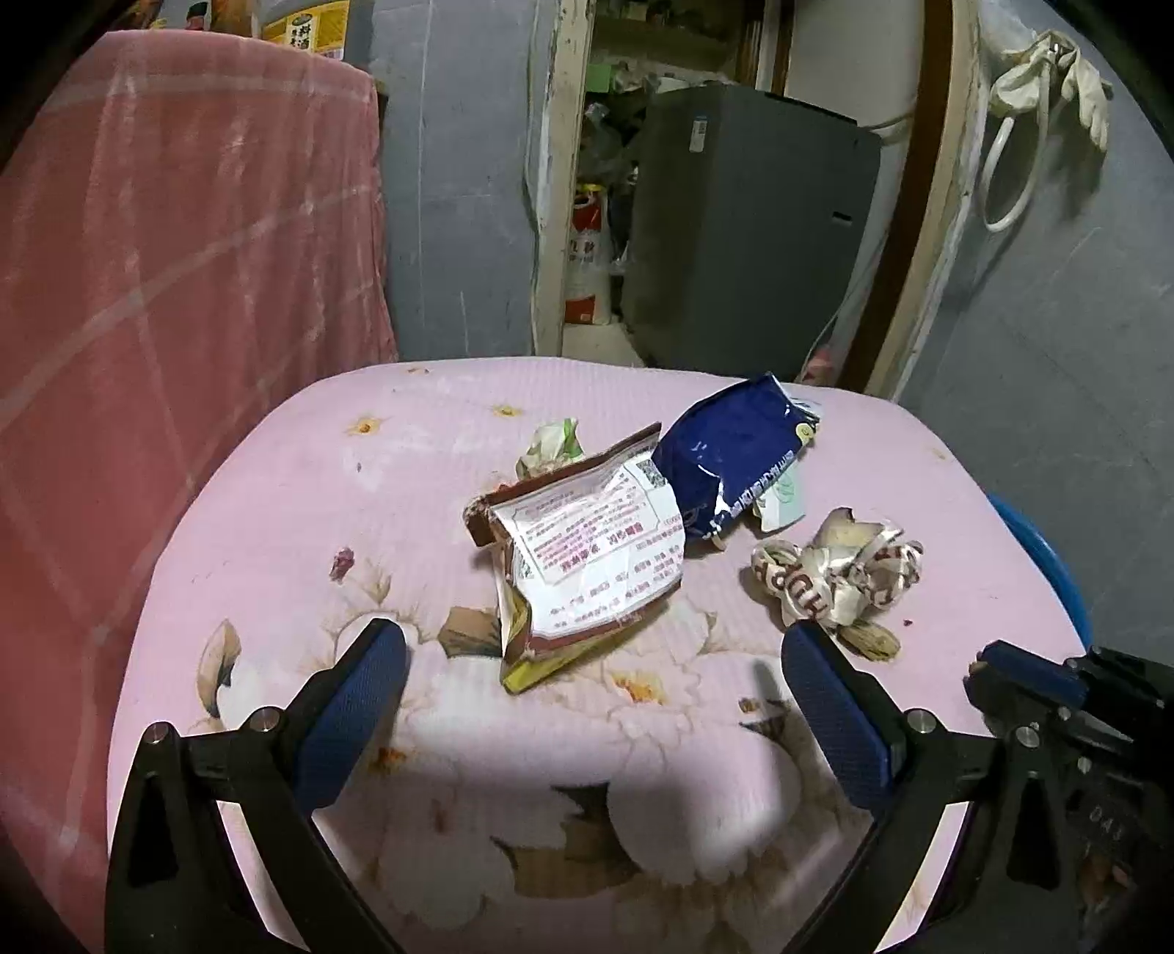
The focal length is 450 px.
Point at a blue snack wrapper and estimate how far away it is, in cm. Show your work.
Pixel: (735, 442)
Edge pixels: (687, 410), (765, 489)
Apparent size = sqrt((765 - 687)^2 + (489 - 410)^2) = 111 px
Actual size: about 4.5 cm
Distance = focal length * actual size / apparent size = 450 * 4.5 / 111 = 18.2 cm
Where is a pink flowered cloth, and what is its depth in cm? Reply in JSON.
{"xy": [654, 800], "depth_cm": 9.3}
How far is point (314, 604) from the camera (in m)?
0.123
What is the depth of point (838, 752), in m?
0.071
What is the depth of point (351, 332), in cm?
38.4
